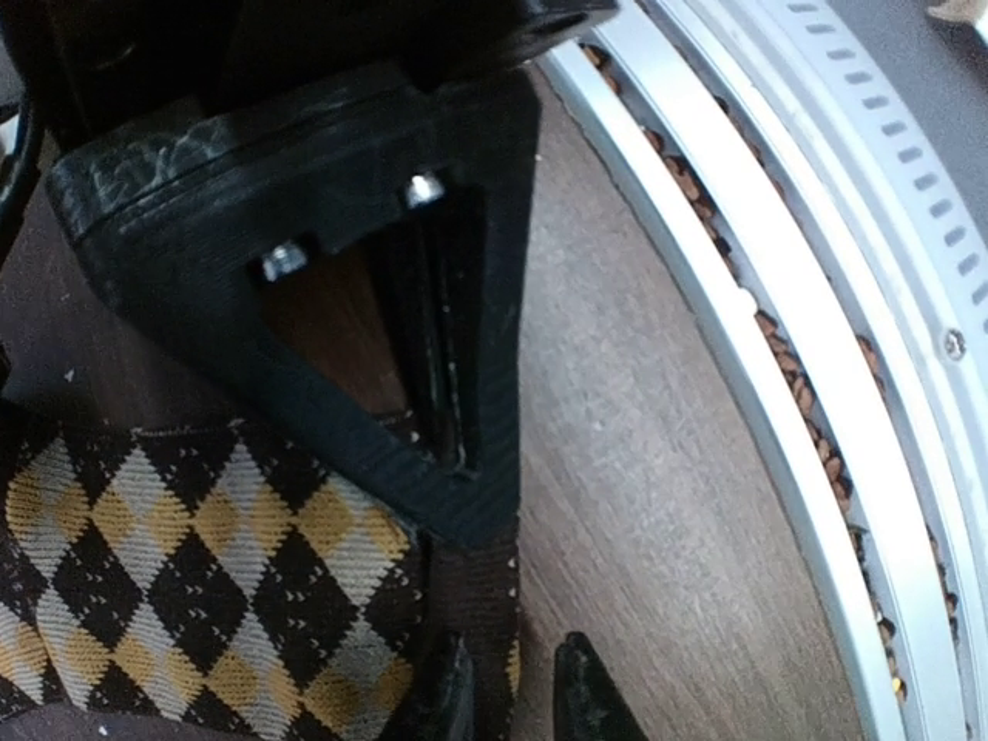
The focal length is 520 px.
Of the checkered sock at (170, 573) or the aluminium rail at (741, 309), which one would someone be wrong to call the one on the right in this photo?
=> the checkered sock
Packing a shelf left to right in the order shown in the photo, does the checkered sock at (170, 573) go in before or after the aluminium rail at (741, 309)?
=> before
